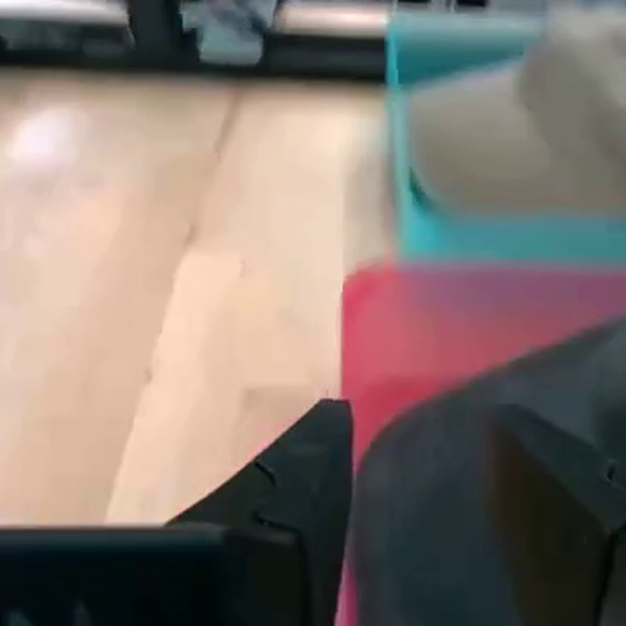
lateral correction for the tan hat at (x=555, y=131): right
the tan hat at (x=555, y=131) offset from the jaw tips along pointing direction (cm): 24.1
